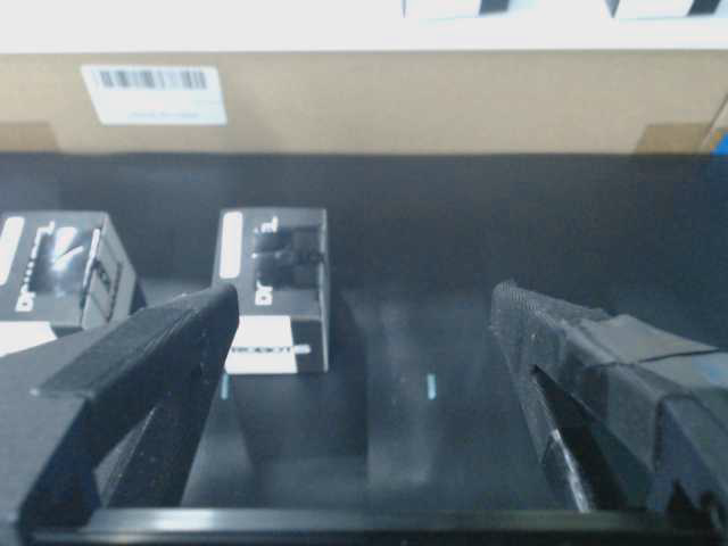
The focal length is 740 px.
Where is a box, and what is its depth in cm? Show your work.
Pixel: (271, 255)
Opposite edges: (269, 208), (273, 373)
Apparent size = √((273 − 269)² + (373 − 208)²) = 165 px
Real size ≈ 7.8 cm
Distance from the camera = focal length × real size / apparent size = 740 × 7.8 / 165 = 35.0 cm
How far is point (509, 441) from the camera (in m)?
0.340
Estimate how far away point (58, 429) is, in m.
0.080
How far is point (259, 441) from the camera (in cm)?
33.9
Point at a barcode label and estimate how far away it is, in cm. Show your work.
Pixel: (130, 96)
Opposite edges: (90, 94), (221, 94)
Apparent size = 221 − 90 = 131 px
Real size ≈ 6.9 cm
Distance from the camera = focal length × real size / apparent size = 740 × 6.9 / 131 = 39.0 cm
